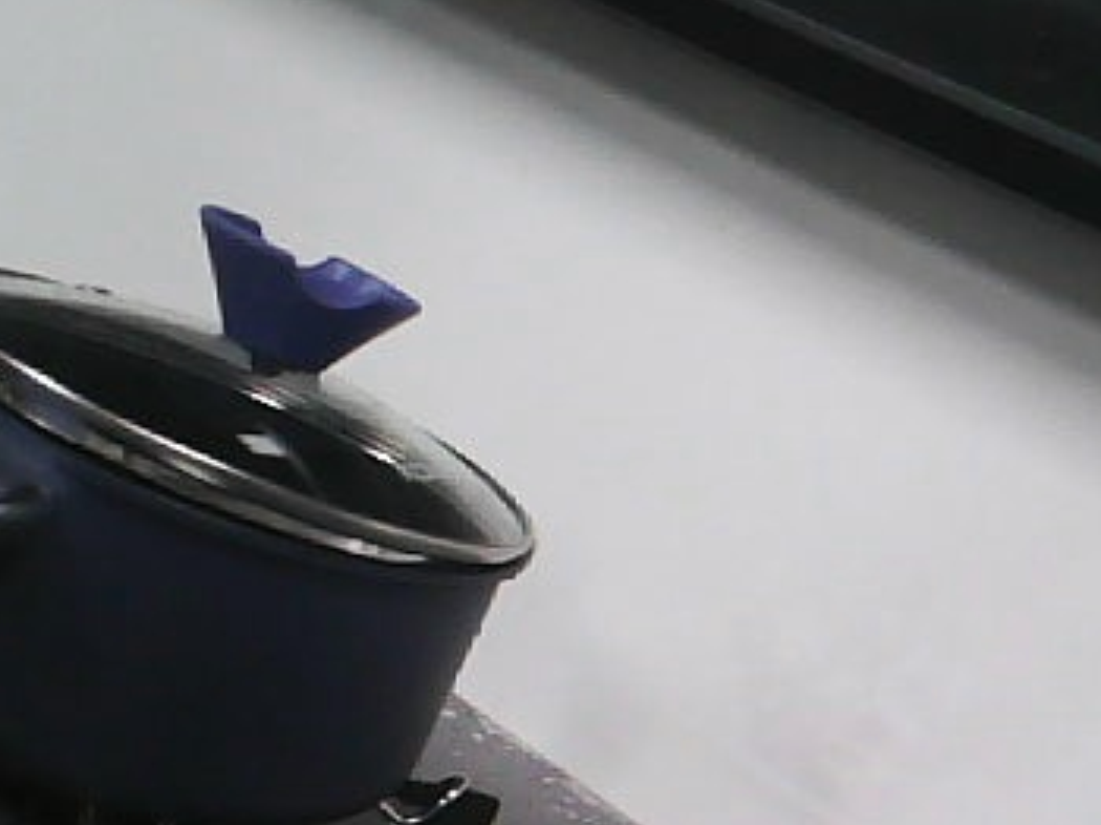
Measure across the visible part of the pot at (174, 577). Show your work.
Actual span ≈ 16.8 cm
Opposite edges: (22, 276), (302, 819)
Span in pixels = √((302 − 22)² + (819 − 276)²) = 611 px
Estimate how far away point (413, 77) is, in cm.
75.2
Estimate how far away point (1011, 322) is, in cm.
61.8
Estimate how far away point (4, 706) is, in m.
0.380
